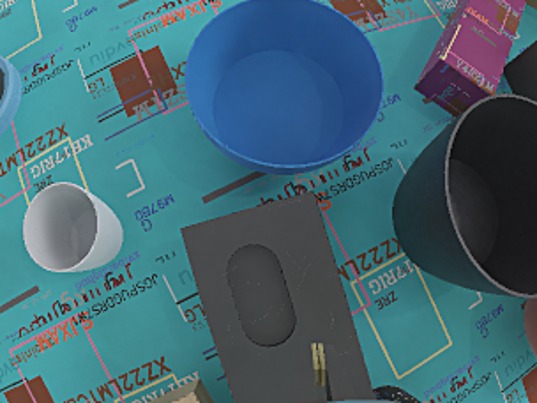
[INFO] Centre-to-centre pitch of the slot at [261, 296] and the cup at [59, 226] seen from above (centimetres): 13.2
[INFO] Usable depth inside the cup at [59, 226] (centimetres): 6.3
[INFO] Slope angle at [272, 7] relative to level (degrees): 85
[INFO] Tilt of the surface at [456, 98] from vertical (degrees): 0
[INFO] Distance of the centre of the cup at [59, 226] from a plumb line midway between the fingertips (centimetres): 16.0
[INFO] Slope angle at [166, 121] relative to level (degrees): 0
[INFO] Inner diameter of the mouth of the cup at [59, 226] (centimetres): 5.3
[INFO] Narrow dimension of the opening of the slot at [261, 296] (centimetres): 3.2
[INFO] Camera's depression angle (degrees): 79
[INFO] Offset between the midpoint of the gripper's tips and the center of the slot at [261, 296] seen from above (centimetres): 3.1
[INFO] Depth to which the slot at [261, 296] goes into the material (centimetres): 0.6
